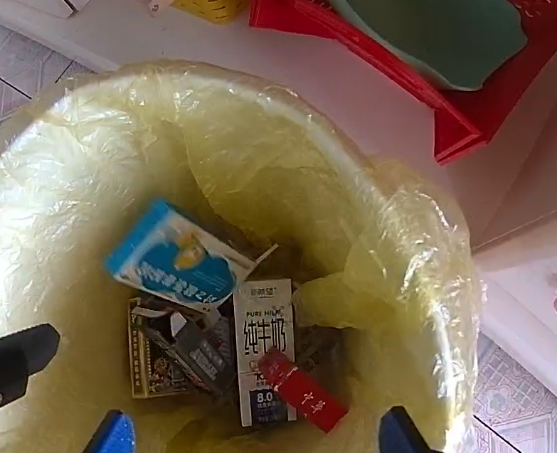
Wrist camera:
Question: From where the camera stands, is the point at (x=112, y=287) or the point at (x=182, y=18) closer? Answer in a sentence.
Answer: Comparing the point at (x=112, y=287) and the point at (x=182, y=18), the smaller distance from the camera belongs to the point at (x=112, y=287).

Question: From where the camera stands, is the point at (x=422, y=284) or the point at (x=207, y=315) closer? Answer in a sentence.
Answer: Comparing the point at (x=422, y=284) and the point at (x=207, y=315), the smaller distance from the camera belongs to the point at (x=422, y=284).

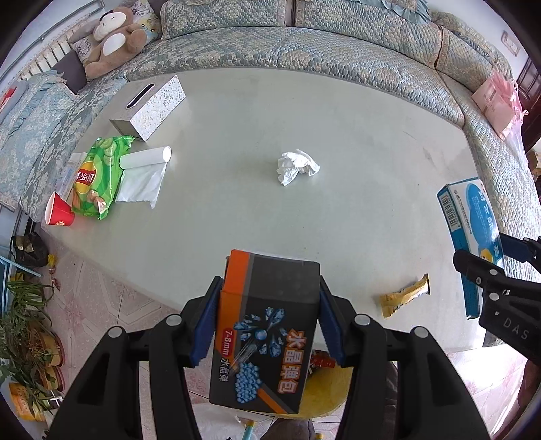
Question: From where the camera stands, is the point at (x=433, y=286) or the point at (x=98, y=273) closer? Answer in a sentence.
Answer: Comparing the point at (x=433, y=286) and the point at (x=98, y=273), the smaller distance from the camera belongs to the point at (x=433, y=286).

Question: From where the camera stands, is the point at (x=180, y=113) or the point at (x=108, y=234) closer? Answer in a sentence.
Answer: Comparing the point at (x=180, y=113) and the point at (x=108, y=234), the smaller distance from the camera belongs to the point at (x=108, y=234).

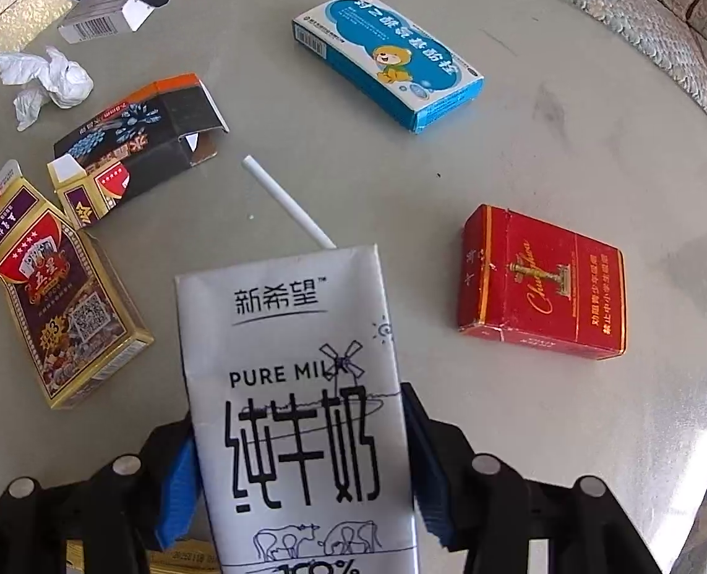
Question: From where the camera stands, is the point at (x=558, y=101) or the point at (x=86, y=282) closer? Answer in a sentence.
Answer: Comparing the point at (x=558, y=101) and the point at (x=86, y=282), the smaller distance from the camera belongs to the point at (x=86, y=282).

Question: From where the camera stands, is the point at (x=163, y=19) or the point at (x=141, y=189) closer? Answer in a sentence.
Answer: Comparing the point at (x=163, y=19) and the point at (x=141, y=189), the smaller distance from the camera belongs to the point at (x=141, y=189).

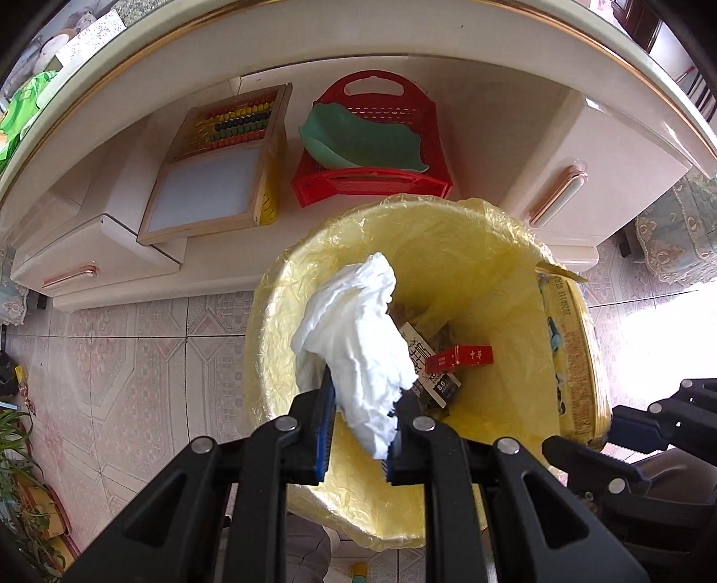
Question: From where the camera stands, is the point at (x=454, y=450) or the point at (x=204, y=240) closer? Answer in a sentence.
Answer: Comparing the point at (x=454, y=450) and the point at (x=204, y=240), the smaller distance from the camera belongs to the point at (x=454, y=450).

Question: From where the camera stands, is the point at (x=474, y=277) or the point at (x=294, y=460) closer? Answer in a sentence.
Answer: Comparing the point at (x=474, y=277) and the point at (x=294, y=460), the smaller distance from the camera belongs to the point at (x=294, y=460).

